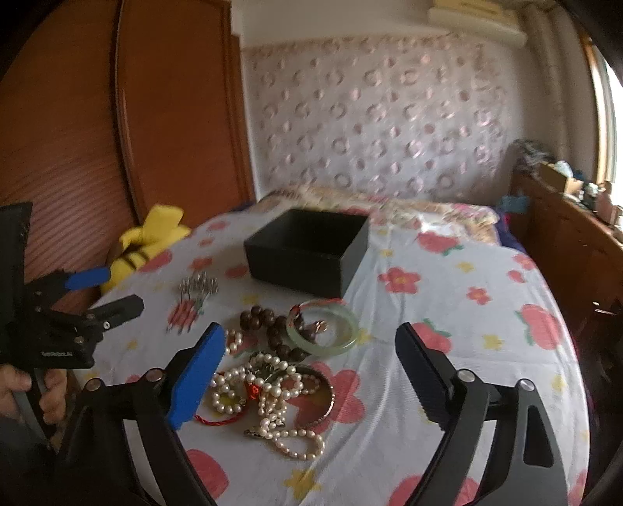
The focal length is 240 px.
Which sits in front relative to the camera, the point at (312, 371) or the point at (361, 344)? Tell me briefly.
Answer:
I'd say the point at (312, 371).
Distance of the point at (226, 93) relative to the point at (211, 305)? Tell me briefly.
Answer:
My estimate is 127.9cm.
So how far is the point at (377, 328) from the point at (361, 344)? Tell me briefly.
Answer:
My estimate is 2.7cm.
What's the camera depth reading for the point at (211, 305)? Tell me briefly.
Answer:
Looks like 27.6cm.
Check if the point at (366, 264) is closer to camera than the point at (377, 328).
Answer:
No
